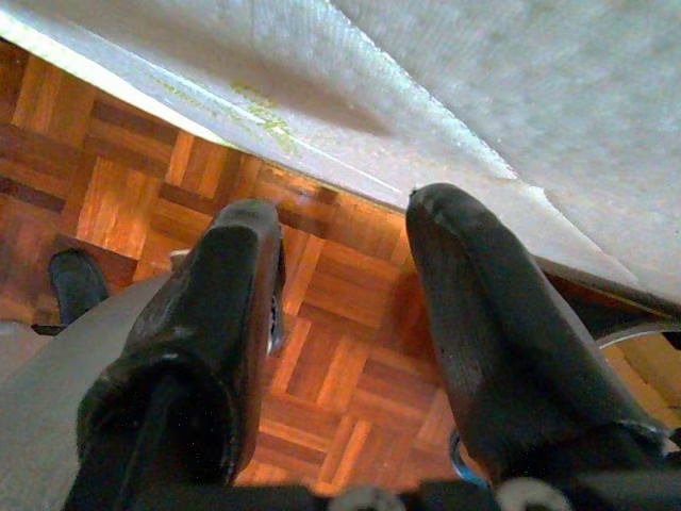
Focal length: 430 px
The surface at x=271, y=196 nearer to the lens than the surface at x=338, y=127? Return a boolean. False
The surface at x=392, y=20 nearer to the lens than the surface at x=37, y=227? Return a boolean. True
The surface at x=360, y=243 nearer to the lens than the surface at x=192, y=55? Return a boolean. False
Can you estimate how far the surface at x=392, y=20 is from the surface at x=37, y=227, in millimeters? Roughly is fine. 751
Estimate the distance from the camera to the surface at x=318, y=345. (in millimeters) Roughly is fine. 705
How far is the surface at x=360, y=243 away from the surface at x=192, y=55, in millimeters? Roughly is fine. 558
